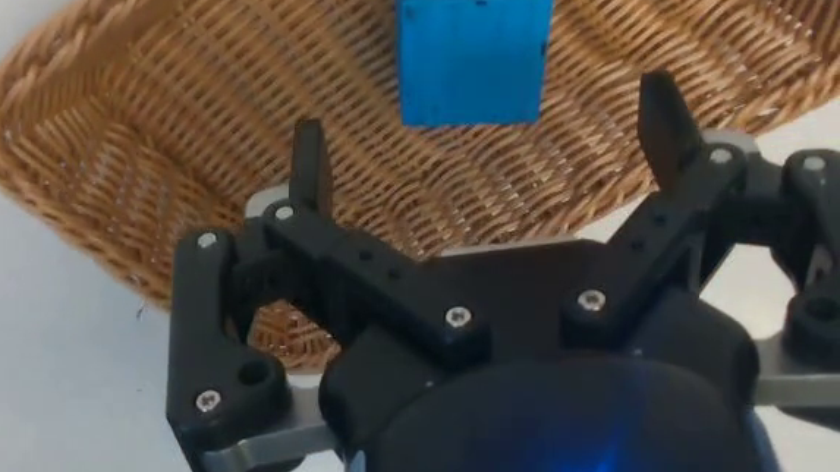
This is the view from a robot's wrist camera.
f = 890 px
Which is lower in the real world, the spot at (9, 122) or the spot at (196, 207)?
The spot at (196, 207) is lower.
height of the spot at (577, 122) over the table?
It's 2.4cm up.
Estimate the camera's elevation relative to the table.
The camera is at 32.9cm.
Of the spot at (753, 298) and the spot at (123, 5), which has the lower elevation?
The spot at (753, 298) is lower.
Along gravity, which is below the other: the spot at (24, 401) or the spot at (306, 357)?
The spot at (24, 401) is lower.
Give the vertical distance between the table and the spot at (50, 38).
Its height is 6.0cm.
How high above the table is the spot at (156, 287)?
Its height is 6.4cm.
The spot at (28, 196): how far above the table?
It's 6.4cm up.
